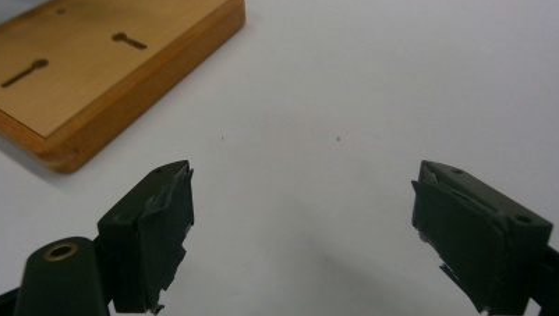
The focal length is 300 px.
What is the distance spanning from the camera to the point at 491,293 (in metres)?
0.067

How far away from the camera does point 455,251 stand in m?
0.077

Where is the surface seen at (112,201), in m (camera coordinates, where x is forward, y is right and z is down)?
(0.150, -0.084, 0.022)

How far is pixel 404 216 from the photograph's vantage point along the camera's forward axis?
148 mm

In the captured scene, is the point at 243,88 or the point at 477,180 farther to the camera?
the point at 243,88

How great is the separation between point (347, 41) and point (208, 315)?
203mm

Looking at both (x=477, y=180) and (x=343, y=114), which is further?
(x=343, y=114)

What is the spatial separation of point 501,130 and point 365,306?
136 mm

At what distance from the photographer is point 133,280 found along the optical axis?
0.214ft

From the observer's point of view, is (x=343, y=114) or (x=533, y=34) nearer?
(x=343, y=114)

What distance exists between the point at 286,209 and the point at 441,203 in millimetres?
80

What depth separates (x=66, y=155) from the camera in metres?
0.151

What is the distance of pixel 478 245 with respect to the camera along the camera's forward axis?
2.73 inches

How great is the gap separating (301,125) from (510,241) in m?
0.128

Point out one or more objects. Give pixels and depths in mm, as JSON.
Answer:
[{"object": "board", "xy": [101, 71], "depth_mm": 174}]

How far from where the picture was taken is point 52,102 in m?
0.160

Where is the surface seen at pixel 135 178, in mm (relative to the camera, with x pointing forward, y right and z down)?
(158, -76, 11)

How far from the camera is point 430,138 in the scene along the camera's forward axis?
0.176m
